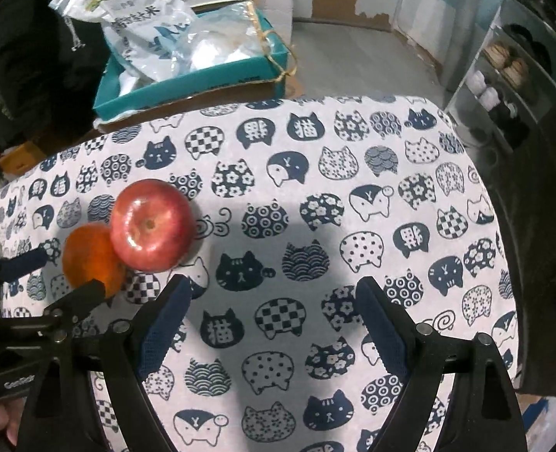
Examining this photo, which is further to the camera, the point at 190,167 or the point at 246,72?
the point at 246,72

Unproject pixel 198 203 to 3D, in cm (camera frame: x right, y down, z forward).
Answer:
(-7.4, -2.1, 21.2)

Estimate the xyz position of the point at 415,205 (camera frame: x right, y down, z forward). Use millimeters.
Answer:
(136, -19, 209)

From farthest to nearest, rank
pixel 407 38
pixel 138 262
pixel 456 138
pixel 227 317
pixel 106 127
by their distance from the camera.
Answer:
1. pixel 407 38
2. pixel 106 127
3. pixel 456 138
4. pixel 227 317
5. pixel 138 262

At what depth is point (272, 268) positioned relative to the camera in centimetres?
19.9

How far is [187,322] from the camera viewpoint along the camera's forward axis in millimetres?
180

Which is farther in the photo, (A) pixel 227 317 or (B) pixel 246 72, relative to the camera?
(B) pixel 246 72

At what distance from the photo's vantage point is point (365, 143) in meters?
0.230

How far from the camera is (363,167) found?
0.741 feet

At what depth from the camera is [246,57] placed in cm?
32.9

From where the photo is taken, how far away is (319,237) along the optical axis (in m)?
0.208

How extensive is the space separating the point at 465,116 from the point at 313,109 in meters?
1.009

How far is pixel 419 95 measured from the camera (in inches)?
33.06

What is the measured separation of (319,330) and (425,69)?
57.55 inches

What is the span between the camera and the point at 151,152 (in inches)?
8.56

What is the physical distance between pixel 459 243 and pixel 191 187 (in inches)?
10.56

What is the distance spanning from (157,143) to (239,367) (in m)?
0.227

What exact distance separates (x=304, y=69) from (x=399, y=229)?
3.098 feet

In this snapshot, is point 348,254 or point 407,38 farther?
point 407,38

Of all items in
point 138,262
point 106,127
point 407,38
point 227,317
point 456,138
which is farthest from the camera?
point 407,38

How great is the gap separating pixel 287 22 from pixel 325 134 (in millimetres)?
889

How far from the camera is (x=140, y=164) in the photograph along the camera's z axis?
0.217m

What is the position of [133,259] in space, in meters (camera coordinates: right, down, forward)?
(-0.103, 0.025, 0.148)
